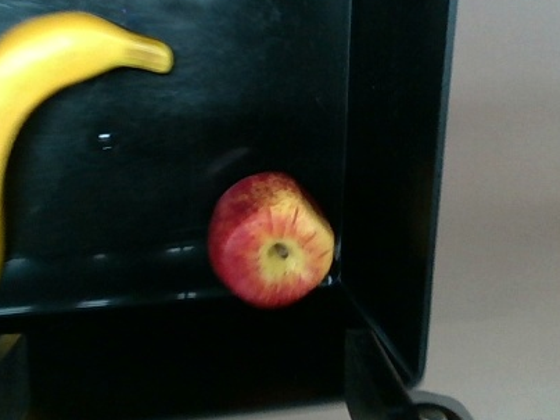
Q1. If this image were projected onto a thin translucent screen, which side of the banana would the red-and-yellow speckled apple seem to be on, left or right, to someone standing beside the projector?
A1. right

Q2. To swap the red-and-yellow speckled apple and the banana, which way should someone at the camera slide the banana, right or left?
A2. right

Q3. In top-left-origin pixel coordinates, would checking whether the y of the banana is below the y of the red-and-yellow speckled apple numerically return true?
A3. yes

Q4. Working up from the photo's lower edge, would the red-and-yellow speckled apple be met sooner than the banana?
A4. yes

